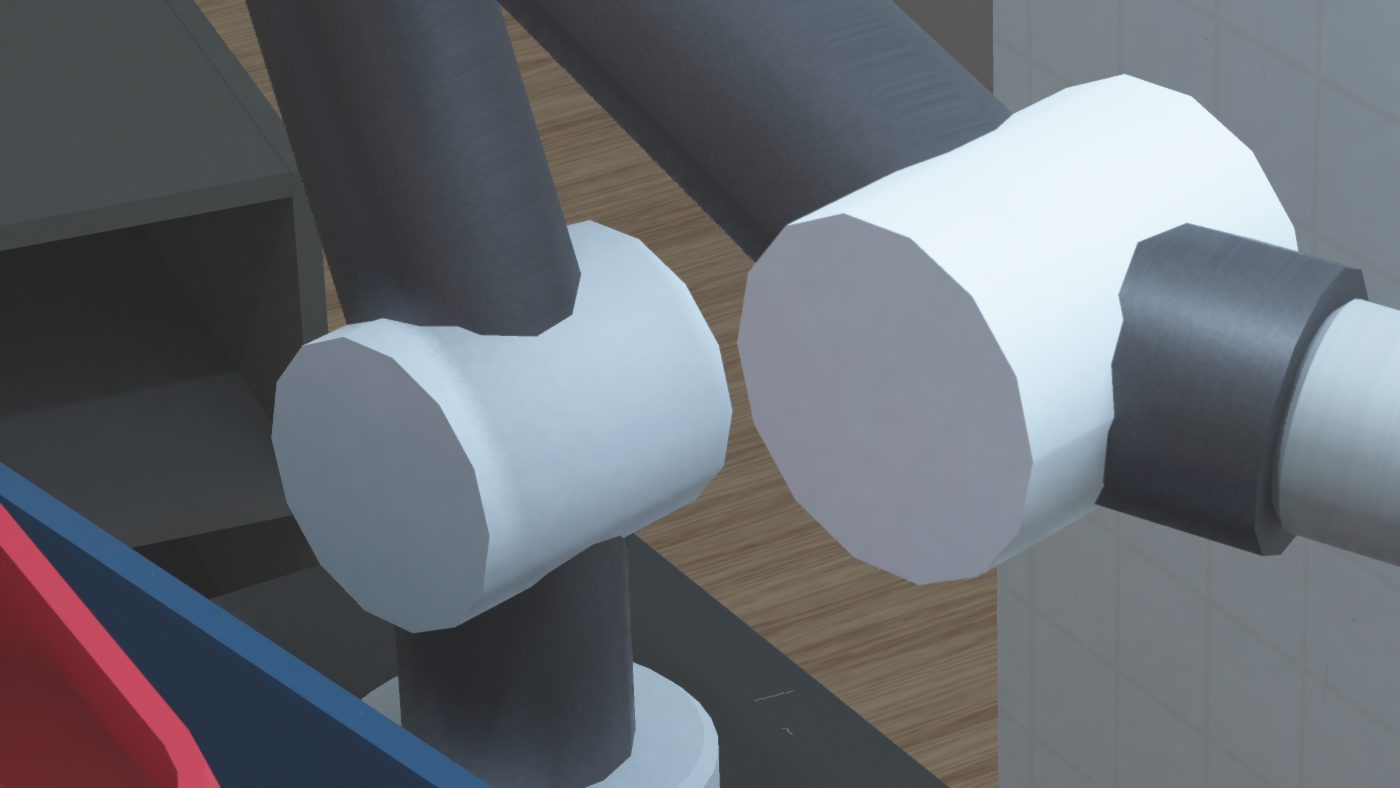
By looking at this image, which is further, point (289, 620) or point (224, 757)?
point (289, 620)

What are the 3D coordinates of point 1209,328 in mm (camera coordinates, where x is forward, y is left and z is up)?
(1173, -111, 14)

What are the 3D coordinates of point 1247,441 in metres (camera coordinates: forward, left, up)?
(1.169, -0.119, -0.010)

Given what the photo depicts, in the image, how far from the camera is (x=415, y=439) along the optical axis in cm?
146.7

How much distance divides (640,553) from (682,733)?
0.173m

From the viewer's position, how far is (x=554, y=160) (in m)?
3.842

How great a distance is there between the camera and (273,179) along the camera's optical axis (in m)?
2.143

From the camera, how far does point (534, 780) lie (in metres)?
1.533

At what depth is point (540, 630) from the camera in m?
1.511

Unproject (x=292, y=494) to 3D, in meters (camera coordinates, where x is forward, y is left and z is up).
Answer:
(1.518, 0.115, -0.028)

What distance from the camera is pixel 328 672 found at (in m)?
1.672

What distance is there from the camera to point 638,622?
5.554ft

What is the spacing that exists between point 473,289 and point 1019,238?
327 millimetres

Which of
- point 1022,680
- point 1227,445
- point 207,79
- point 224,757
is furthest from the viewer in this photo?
point 207,79

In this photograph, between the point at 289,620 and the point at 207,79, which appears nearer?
the point at 289,620

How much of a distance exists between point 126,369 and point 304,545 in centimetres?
12.5

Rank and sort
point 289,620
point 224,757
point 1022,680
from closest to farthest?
point 224,757 < point 289,620 < point 1022,680

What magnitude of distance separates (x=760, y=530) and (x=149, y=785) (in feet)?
6.941

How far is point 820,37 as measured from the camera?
124.7 centimetres

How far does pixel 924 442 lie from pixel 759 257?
8.6cm

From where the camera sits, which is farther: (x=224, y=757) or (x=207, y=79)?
(x=207, y=79)

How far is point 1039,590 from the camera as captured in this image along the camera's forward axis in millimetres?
1880

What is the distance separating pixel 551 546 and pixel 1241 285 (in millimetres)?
351
